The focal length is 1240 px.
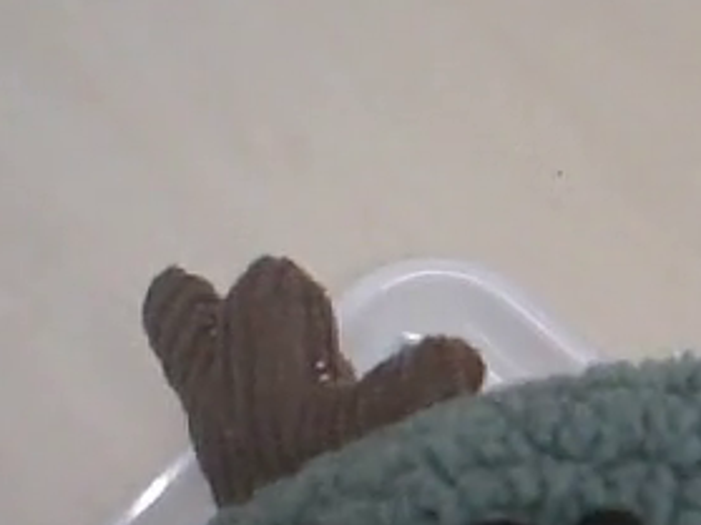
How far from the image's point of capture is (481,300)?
307 millimetres

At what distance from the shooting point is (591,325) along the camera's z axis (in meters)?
0.307

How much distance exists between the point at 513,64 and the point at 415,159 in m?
0.039

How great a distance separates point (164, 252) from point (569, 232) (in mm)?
103

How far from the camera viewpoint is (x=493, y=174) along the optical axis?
32.5cm

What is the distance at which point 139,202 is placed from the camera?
1.072 ft

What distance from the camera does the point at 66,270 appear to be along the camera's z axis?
1.050ft

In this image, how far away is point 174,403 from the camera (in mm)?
305

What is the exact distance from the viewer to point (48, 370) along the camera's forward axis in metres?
0.310

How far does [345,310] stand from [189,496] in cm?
5.7

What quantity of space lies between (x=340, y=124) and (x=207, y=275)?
0.177ft

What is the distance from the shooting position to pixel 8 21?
350 millimetres

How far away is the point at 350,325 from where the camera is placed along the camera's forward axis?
0.307m

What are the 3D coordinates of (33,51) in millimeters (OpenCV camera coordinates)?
(-82, -55, 346)

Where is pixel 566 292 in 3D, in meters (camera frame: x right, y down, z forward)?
(0.055, 0.008, 0.310)

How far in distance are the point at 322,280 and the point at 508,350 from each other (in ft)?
0.165

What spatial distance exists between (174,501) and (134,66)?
0.119 metres

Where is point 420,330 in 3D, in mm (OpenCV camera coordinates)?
(17, 17, 307)
